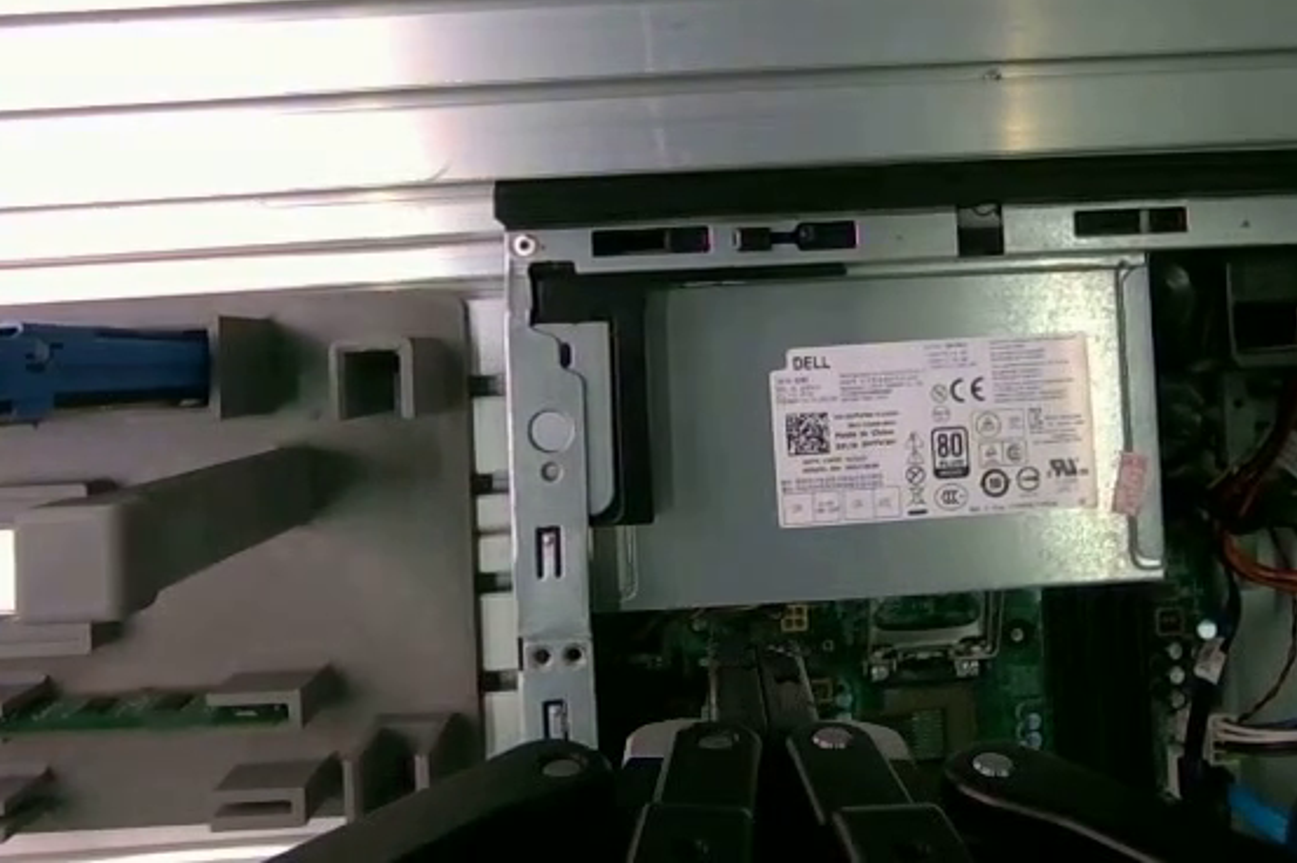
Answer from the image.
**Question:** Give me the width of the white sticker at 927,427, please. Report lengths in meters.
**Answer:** Roughly 0.042 meters.

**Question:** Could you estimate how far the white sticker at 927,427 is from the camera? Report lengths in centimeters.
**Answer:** Roughly 22.0 centimeters.

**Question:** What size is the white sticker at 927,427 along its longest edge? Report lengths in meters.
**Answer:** Roughly 0.076 meters.

